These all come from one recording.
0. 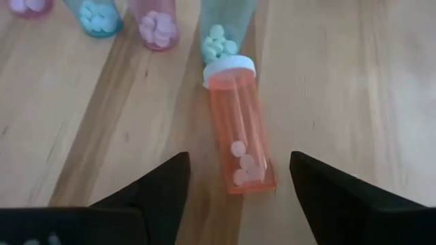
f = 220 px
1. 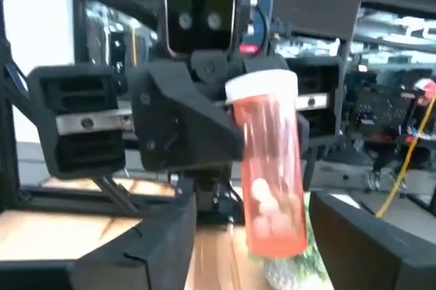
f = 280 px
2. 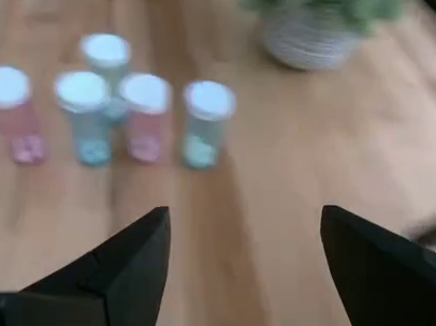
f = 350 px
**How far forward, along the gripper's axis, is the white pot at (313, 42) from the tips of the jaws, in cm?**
21.7

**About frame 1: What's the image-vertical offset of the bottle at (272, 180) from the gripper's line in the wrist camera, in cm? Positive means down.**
-1.1

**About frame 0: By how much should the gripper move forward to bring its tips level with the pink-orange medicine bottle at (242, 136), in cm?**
1.0

